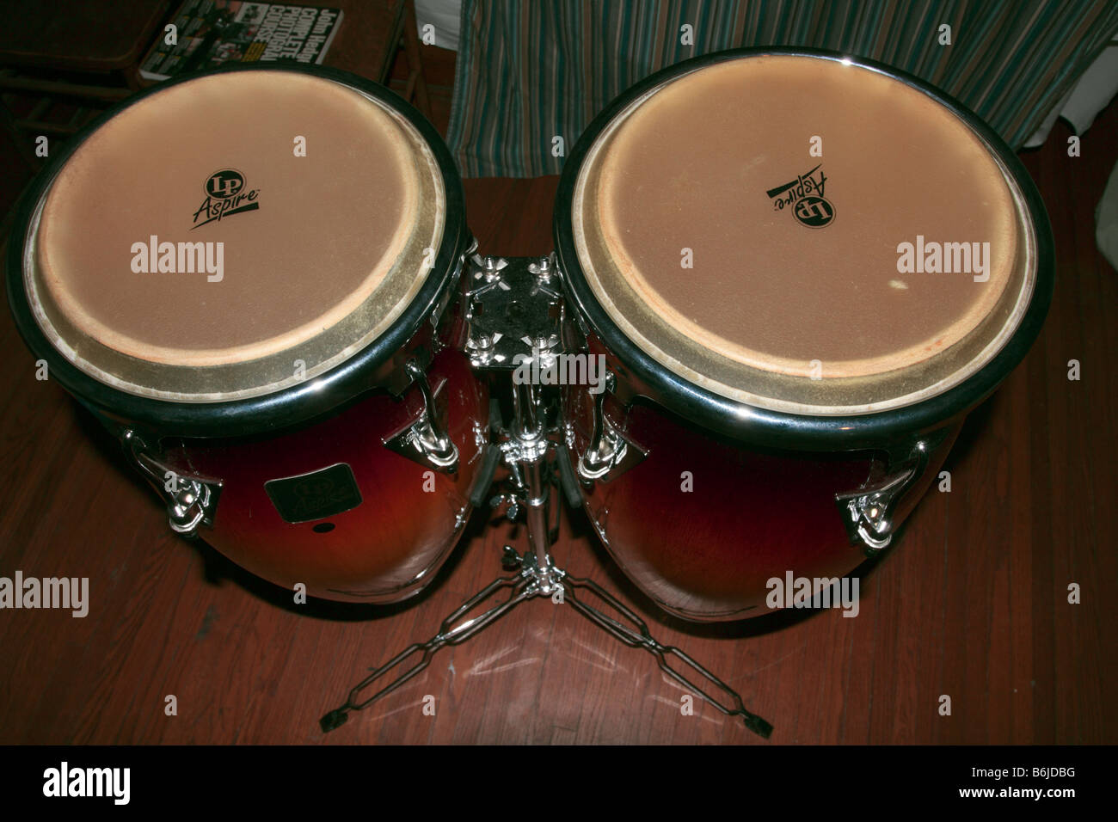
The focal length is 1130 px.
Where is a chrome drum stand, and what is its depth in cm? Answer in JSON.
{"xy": [533, 473], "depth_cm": 94.2}
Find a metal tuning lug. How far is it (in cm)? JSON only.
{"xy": [886, 495], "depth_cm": 75.3}
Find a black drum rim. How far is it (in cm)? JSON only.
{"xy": [798, 423], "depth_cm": 68.2}
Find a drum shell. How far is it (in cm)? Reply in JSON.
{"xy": [722, 506], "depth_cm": 77.0}
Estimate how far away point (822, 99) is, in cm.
81.2
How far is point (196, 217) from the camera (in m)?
0.760
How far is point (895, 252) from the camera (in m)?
0.732
